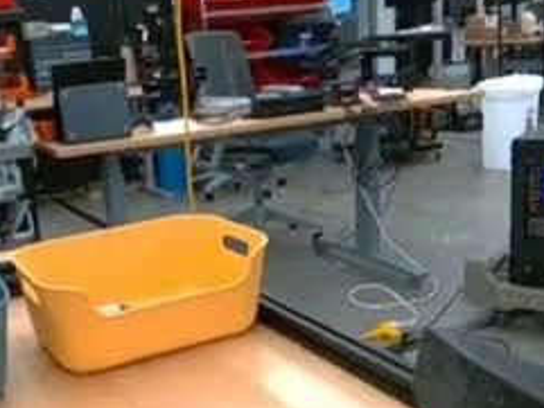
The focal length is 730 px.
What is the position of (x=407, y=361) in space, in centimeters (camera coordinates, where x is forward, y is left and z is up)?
(53.2, -9.0, -11.1)

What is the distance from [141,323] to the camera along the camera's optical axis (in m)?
0.563

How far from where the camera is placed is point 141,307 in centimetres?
56.0

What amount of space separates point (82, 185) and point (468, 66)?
2948mm

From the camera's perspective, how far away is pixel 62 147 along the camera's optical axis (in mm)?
2304

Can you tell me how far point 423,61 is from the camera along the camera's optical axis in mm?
5265

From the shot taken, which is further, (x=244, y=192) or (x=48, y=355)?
(x=244, y=192)

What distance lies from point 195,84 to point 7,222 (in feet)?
4.962

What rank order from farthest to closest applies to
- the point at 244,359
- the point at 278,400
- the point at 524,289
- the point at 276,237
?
the point at 276,237
the point at 524,289
the point at 244,359
the point at 278,400

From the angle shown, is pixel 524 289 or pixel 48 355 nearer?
pixel 48 355

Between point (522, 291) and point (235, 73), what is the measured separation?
162.5 cm

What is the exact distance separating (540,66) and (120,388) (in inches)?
208.77

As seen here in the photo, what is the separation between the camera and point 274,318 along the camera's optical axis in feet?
2.085

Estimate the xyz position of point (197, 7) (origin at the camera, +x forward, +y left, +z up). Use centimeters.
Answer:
(485.2, 51.0, 128.8)

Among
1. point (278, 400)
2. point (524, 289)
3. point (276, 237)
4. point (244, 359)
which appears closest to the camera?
point (278, 400)

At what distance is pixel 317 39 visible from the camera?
5263 mm

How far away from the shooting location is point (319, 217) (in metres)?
3.781

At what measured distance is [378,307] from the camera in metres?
2.821

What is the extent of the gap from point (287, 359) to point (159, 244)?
19.0 cm

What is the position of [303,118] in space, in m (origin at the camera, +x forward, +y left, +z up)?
(2.750, -0.097, 0.310)

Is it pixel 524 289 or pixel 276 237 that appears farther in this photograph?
pixel 276 237

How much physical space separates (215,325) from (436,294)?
241.2 centimetres

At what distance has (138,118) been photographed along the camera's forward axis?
8.465 ft
